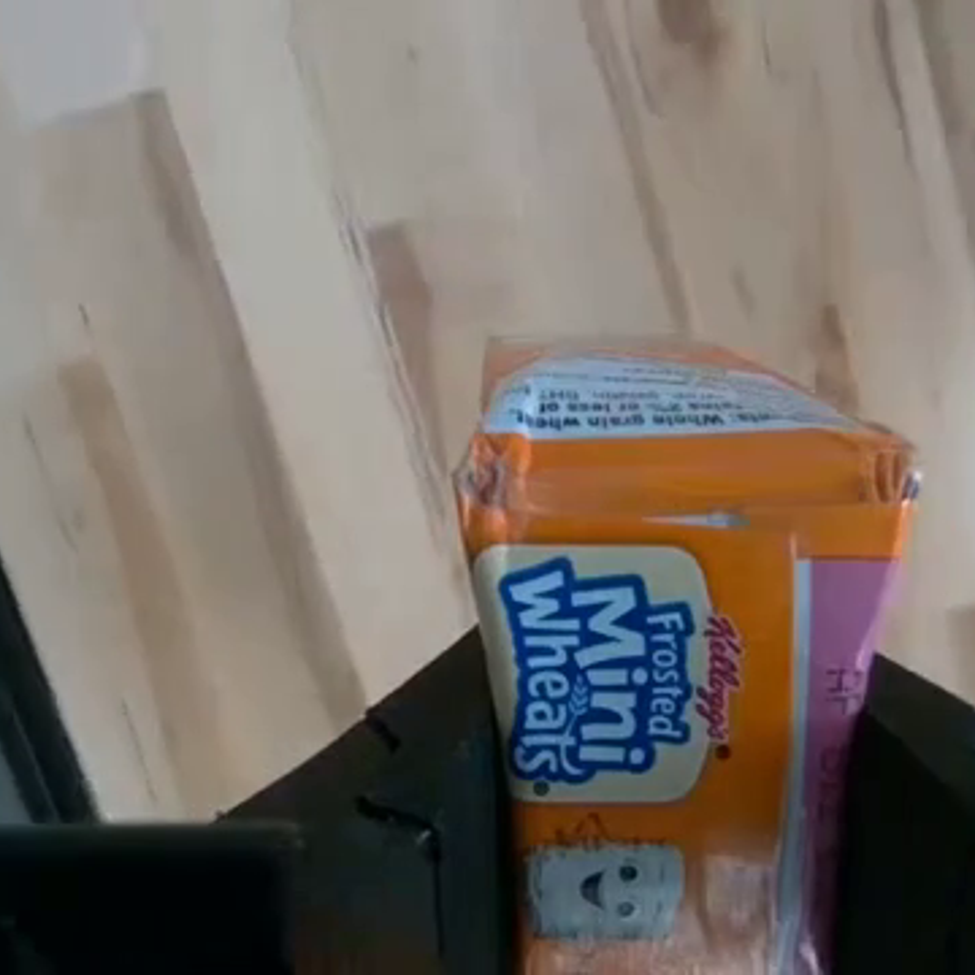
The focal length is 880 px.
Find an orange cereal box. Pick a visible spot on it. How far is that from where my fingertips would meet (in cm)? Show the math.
Where the fingertips would meet: pixel (657, 638), depth ≈ 10.9 cm
Orange cereal box: pixel (683, 502), depth ≈ 7.4 cm
Forward = object depth - fingertip depth = 7.4 - 10.9 = -3.5 cm
Right of the fingertips ≈ -0.1 cm
Down from the fingertips ≈ -1.7 cm
Total distance = √(forward² + right² + down²) = √((-3.5)² + (-0.1)² + (-1.7)²) = 3.9 cm
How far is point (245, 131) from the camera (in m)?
0.259
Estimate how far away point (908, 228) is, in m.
0.268
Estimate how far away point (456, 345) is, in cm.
26.8
